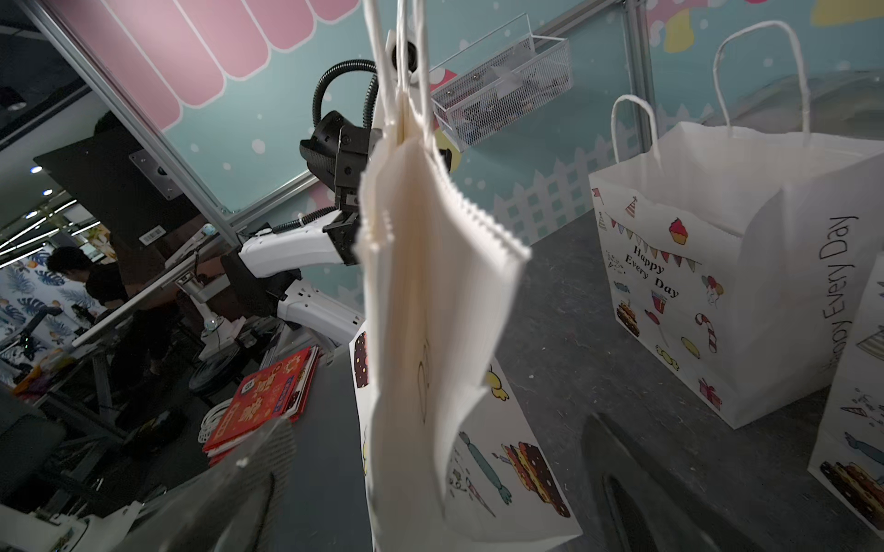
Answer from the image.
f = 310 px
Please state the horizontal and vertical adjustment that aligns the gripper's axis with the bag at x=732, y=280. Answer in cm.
26.0 cm to the right, 4.4 cm down
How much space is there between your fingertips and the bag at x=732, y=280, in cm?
roughly 31.8 cm
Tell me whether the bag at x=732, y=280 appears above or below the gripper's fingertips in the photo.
above
